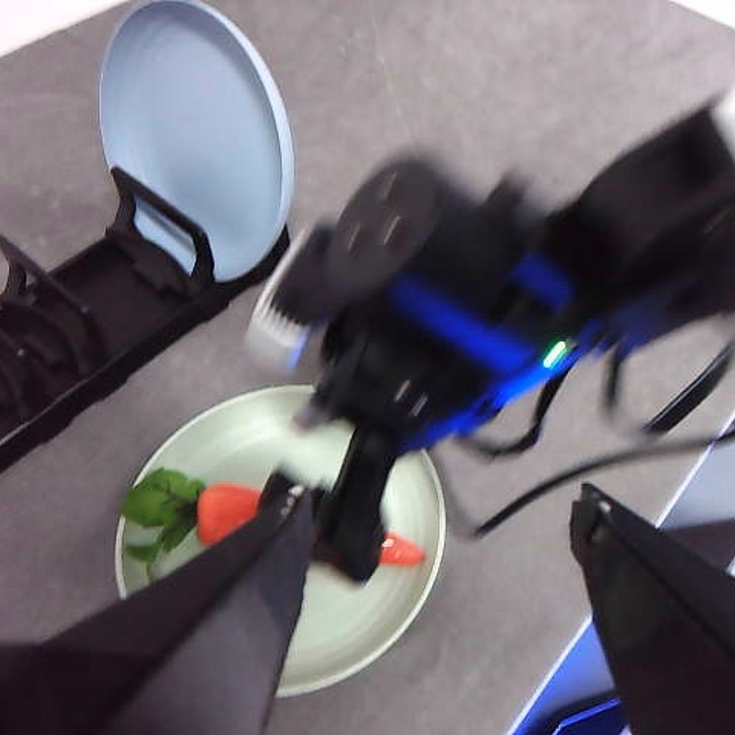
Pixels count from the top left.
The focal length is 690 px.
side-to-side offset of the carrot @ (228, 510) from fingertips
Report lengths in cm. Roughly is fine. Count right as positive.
-13
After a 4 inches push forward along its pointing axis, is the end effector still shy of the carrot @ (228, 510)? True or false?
true
